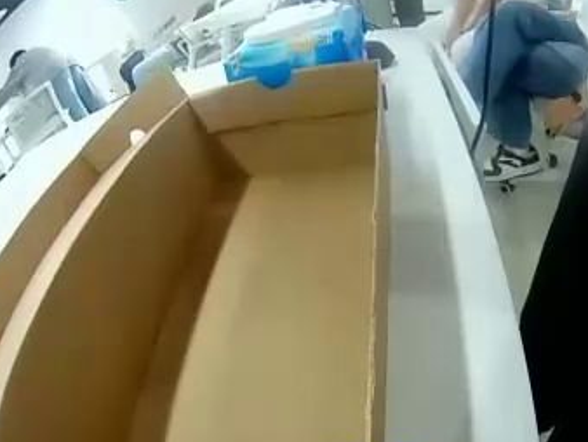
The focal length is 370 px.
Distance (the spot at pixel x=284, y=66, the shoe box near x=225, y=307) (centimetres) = 17.9
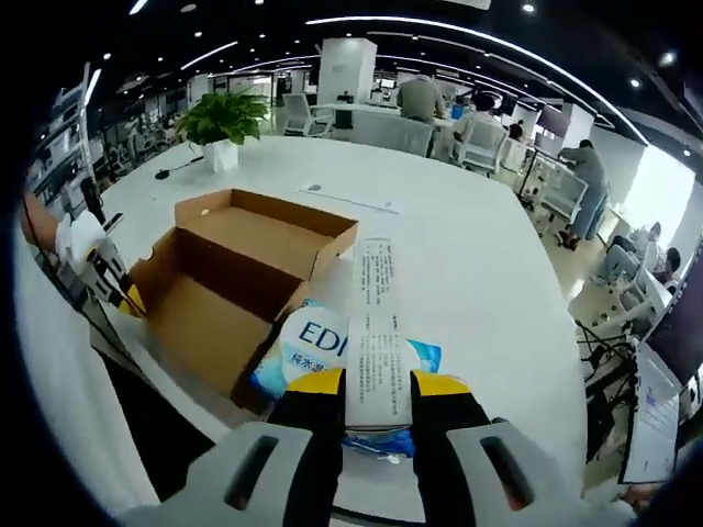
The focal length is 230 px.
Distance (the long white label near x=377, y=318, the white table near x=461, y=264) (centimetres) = 38.6
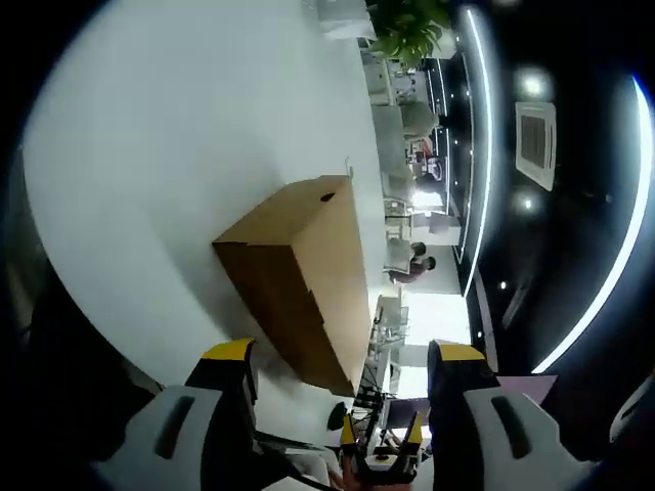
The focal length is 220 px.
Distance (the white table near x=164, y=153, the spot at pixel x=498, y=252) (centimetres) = 475.8
